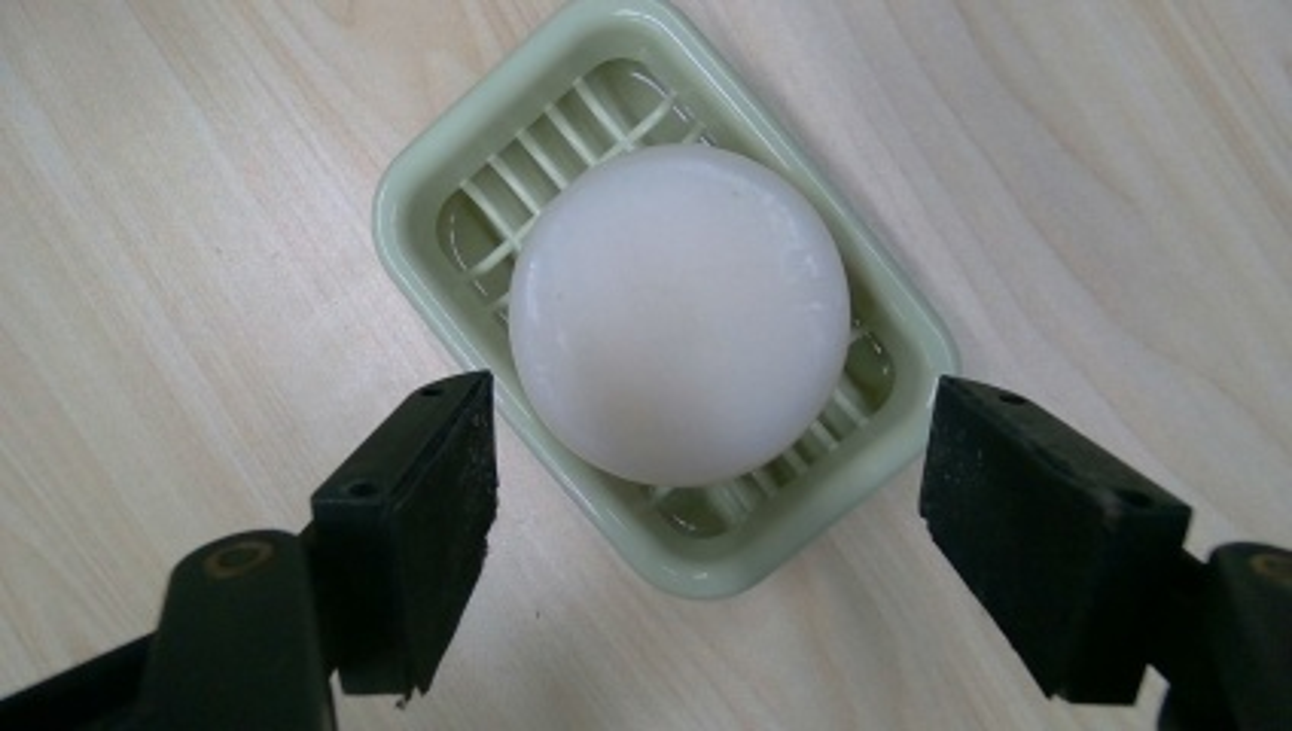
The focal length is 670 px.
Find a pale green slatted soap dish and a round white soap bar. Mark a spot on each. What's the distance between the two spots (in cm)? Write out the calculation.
Pale green slatted soap dish: at (443, 169), depth ≈ 14.5 cm
Round white soap bar: at (681, 315), depth ≈ 11.7 cm
Offset across the image ≈ 6.1 cm
Depth offset = 14.5 - 11.7 = 2.8 cm
Straight-line distance = sqrt(offset across the image^2 + depth offset^2) = sqrt(6.1^2 + 2.8^2) = 6.7 cm
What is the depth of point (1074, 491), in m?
0.069
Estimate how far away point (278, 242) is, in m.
0.180
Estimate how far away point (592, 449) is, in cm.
12.2
